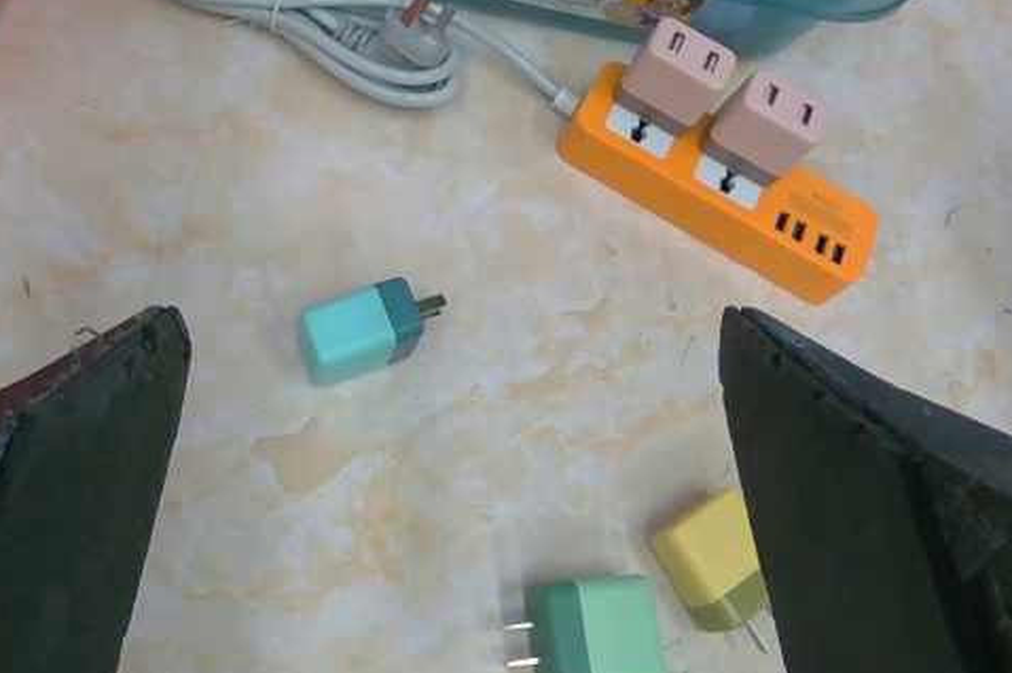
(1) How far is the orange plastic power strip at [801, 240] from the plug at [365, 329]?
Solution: As the crow flies, the orange plastic power strip at [801, 240] to the plug at [365, 329] is 8.7 inches.
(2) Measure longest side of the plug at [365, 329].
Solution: Physically, the plug at [365, 329] is about 2.5 inches in length.
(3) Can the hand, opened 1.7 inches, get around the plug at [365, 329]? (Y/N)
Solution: Y
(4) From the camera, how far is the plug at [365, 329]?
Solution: In this image, the depth of the plug at [365, 329] is roughly 14.2 inches.
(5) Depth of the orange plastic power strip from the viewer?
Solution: The distance from the camera to the orange plastic power strip comes out to 17.3 inches.
